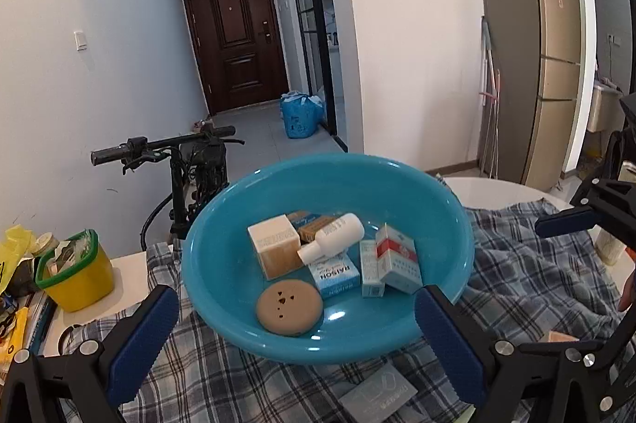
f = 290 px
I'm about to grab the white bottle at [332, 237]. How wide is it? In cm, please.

4.0 centimeters

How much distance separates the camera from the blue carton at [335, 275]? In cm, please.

35.1 centimeters

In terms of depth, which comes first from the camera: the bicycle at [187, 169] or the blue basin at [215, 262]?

The blue basin

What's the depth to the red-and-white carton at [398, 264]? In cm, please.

32.1 centimeters

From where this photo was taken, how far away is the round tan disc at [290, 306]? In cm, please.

33.0 centimeters

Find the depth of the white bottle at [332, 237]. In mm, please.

358 millimeters

